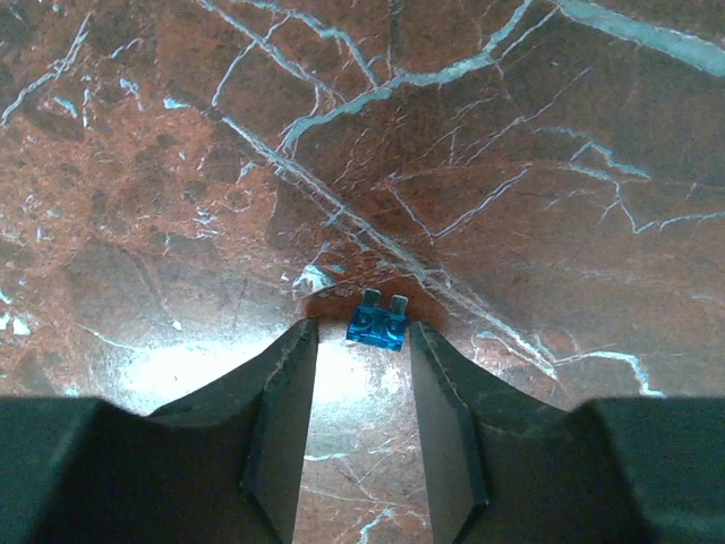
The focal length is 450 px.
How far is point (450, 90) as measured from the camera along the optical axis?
125 millimetres

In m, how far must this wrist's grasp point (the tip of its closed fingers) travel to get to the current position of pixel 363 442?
0.05

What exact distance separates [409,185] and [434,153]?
0.46 inches

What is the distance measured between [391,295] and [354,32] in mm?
79

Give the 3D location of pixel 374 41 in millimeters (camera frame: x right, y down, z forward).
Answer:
(2, -64, 122)

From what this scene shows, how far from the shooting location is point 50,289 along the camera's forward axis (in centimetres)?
15.0

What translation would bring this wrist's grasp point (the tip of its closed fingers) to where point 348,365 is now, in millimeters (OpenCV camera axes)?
(0, 14, 8)

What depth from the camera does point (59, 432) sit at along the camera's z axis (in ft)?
0.10

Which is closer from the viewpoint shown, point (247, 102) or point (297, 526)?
point (247, 102)

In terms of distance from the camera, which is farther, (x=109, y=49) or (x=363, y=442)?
(x=363, y=442)

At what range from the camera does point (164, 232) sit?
0.467 feet

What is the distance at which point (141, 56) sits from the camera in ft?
0.41

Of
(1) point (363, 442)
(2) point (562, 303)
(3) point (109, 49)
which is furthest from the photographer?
(1) point (363, 442)

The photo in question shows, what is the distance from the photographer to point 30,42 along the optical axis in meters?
0.12

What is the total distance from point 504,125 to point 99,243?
0.435ft

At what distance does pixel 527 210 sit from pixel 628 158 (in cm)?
3.2

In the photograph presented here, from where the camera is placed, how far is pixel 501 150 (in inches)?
5.13

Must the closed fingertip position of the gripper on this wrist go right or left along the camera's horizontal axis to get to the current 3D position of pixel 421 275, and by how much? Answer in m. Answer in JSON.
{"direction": "right", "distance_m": 0.024}

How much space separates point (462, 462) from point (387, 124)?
0.317ft

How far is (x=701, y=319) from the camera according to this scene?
147 millimetres

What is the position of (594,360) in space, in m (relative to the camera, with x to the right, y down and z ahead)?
(0.079, 0.030, 0.153)

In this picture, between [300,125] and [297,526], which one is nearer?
[300,125]

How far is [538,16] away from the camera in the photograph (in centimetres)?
11.8

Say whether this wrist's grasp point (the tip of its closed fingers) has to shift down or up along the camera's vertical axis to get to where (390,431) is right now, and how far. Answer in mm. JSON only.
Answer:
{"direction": "down", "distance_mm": 40}

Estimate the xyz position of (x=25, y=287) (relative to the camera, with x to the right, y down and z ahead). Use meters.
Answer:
(-0.116, 0.004, 0.150)

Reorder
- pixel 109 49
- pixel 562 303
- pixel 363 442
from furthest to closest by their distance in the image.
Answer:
pixel 363 442
pixel 562 303
pixel 109 49

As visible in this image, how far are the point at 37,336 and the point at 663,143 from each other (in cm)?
21.4
